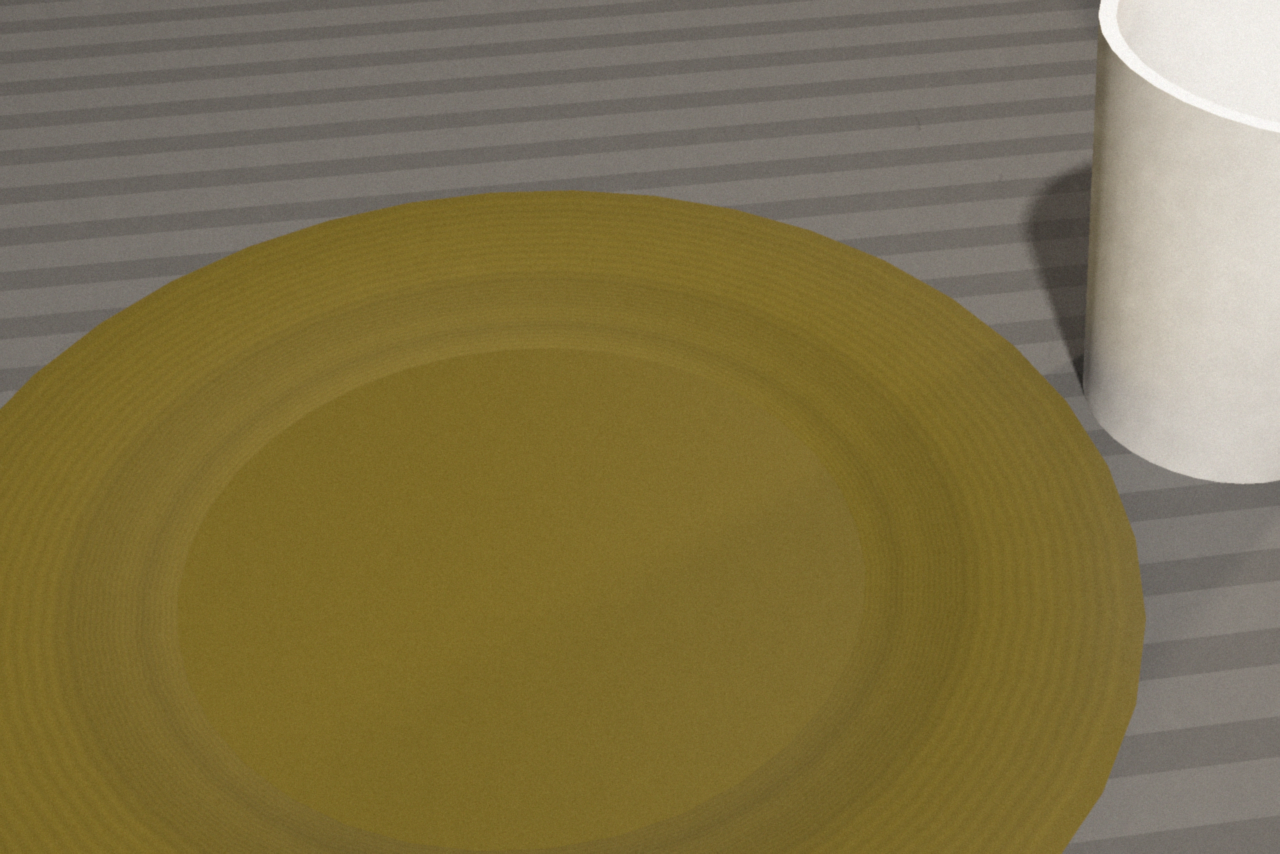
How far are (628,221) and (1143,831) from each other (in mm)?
178

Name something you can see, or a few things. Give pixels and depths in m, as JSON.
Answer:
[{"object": "plate", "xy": [555, 553], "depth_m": 0.295}]

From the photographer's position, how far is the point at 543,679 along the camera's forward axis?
0.894 feet

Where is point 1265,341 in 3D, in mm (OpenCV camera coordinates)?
(113, -15, 284)

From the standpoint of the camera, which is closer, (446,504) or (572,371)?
(446,504)

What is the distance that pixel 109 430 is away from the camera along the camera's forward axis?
0.312m

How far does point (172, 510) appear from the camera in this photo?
303 mm

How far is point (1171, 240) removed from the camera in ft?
0.918

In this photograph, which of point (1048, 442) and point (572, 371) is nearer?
point (1048, 442)

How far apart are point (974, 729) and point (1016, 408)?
0.080m

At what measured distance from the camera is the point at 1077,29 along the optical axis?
45.8 centimetres

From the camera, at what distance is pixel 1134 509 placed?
308mm

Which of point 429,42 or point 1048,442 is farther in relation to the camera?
point 429,42

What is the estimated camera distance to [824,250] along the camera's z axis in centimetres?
35.2

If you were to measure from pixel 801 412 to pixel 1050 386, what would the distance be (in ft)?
0.163

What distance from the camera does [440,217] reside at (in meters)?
0.364

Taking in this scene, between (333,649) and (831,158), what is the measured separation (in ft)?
0.648

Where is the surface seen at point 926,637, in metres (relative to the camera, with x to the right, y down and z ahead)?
(0.050, 0.036, 0.273)
